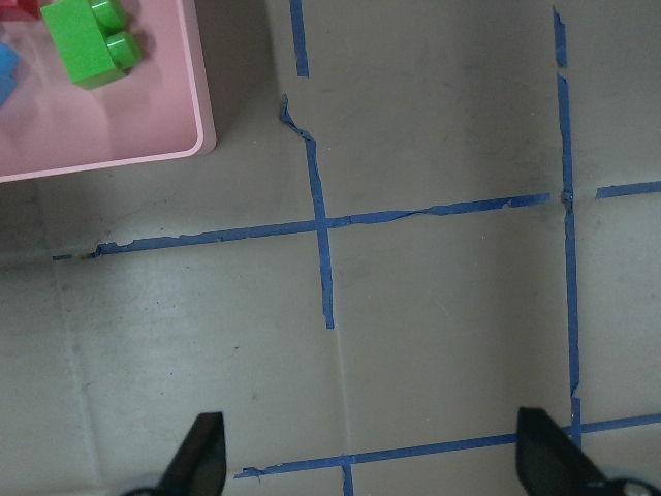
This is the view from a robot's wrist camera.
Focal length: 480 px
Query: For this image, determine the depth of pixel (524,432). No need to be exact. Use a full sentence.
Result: Pixel (524,432) appears at a camera distance of 14 centimetres.
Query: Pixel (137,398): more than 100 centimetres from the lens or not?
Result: no
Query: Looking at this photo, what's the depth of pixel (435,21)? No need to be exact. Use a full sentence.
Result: As far as I can tell, pixel (435,21) is 43 centimetres from the camera.
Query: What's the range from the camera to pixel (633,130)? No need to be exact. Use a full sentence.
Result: In this image, the depth of pixel (633,130) is roughly 46 centimetres.
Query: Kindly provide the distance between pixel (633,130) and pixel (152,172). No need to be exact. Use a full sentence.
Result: Taking depth into account, pixel (633,130) and pixel (152,172) are 45 centimetres apart.
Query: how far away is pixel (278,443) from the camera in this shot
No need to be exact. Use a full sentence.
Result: The camera sees pixel (278,443) at a depth of 48 centimetres.
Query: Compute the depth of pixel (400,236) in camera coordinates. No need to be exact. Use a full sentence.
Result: Pixel (400,236) appears at a camera distance of 46 centimetres.
